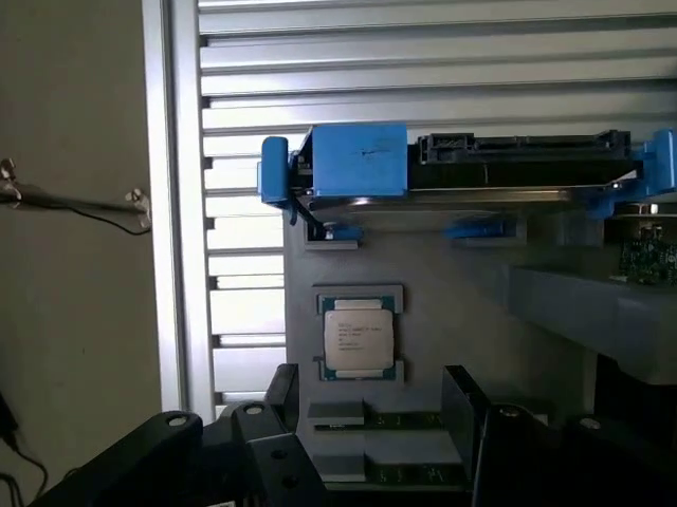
The estimated depth of pixel (604, 274) from the camera is 252 mm.
In this image, the depth of pixel (505, 411) is roughly 108 mm.
Of the two, pixel (295, 473) and pixel (454, 246), the one nearest the camera is pixel (295, 473).
Out of pixel (449, 456) and pixel (211, 452), closest to the camera is pixel (211, 452).
Going straight from pixel (449, 456) to pixel (211, 452) covers 215 mm.
Between pixel (355, 431) and pixel (295, 473), the distance is 183 mm.
Pixel (355, 431) lies at roughly 248 mm from the camera.
